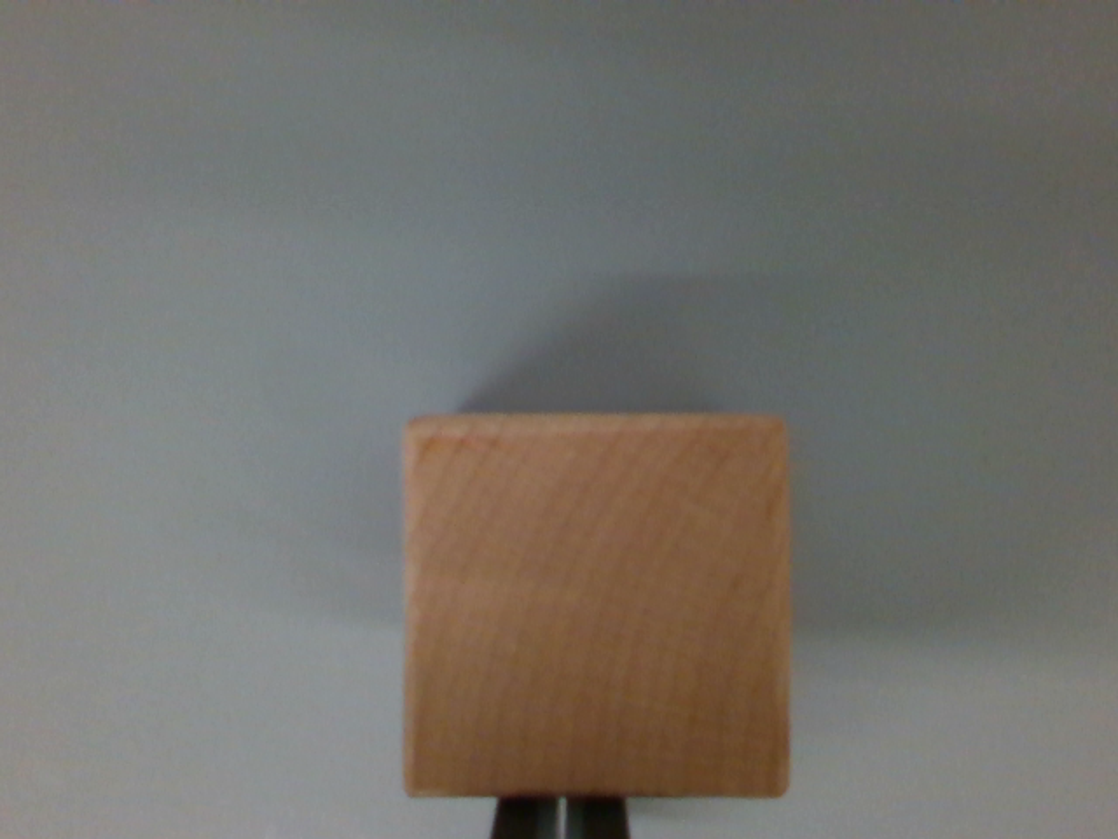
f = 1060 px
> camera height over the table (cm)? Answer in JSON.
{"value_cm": 16.0}
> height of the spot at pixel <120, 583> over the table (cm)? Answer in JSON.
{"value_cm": 0.0}
